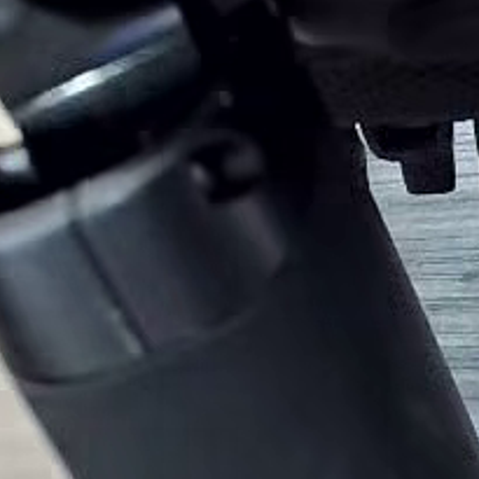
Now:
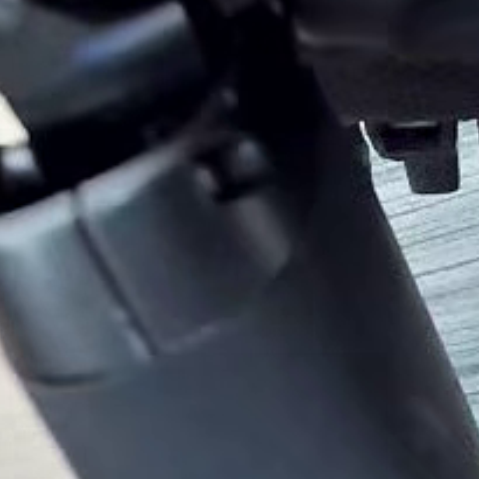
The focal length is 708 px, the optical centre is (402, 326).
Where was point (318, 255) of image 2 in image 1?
on the gripper
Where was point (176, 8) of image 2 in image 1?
on the gripper
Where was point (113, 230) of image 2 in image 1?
on the gripper
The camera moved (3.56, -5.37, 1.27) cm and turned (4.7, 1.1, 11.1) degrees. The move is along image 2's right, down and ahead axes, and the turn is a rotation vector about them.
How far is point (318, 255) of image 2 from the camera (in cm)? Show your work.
Match in image 1: it moves with the camera, so can't triangulate
Depth by eye ≈ 5.1 cm
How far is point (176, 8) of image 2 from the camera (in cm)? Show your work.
Match in image 1: it moves with the camera, so can't triangulate
Depth by eye ≈ 4.7 cm
